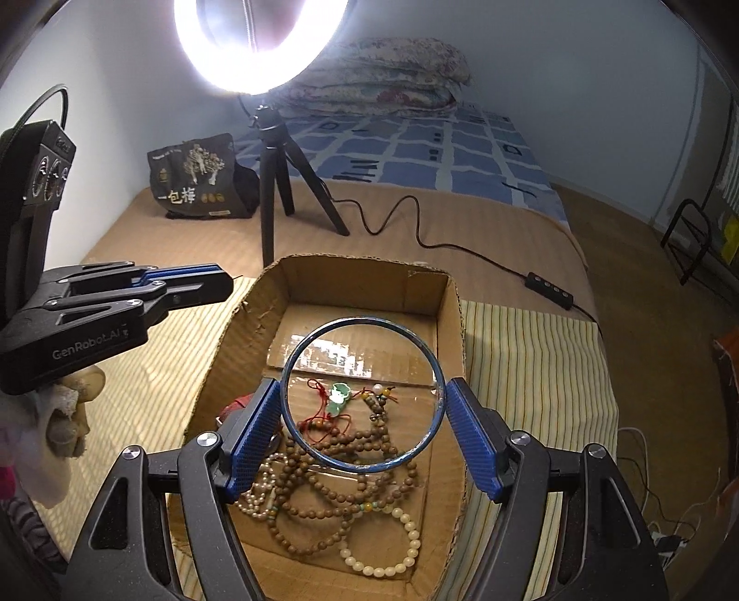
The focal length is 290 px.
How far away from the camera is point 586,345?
0.242 meters

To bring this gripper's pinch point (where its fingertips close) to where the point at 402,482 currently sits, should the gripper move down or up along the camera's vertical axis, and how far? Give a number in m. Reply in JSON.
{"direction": "down", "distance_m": 0.094}

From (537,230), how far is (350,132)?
0.610 metres

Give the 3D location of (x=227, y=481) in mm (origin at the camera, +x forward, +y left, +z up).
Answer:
(63, 39, -50)

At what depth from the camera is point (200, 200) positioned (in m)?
0.405

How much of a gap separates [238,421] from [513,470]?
0.295 ft

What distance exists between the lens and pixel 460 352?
190mm

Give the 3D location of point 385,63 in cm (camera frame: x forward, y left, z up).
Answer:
(68.8, -7.4, 81.3)

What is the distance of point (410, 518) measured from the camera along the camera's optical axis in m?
0.160

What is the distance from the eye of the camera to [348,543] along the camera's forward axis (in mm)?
151

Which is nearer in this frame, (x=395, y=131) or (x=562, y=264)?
(x=562, y=264)

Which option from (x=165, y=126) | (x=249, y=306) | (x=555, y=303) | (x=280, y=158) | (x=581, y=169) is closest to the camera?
(x=249, y=306)

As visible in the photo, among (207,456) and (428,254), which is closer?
(207,456)

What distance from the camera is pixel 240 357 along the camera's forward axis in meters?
0.217

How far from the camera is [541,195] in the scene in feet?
1.577

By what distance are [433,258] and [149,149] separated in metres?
0.785

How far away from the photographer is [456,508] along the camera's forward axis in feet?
0.417

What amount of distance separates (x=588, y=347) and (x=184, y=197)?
2.115 ft

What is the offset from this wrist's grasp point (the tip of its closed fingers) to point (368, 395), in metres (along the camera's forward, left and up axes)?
(0.099, -0.003, -0.036)

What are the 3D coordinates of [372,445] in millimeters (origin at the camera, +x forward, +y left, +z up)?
(198, -7, -105)

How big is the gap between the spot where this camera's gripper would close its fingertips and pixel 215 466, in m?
0.078

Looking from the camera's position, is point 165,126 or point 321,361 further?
point 165,126

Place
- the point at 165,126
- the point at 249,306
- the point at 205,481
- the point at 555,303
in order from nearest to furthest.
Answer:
the point at 205,481 < the point at 249,306 < the point at 555,303 < the point at 165,126

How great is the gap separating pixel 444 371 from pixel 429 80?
0.951 m

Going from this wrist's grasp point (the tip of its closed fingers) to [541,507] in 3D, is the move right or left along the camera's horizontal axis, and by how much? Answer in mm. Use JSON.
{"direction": "right", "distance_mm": 41}

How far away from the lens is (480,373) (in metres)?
0.236

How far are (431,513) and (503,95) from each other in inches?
60.71
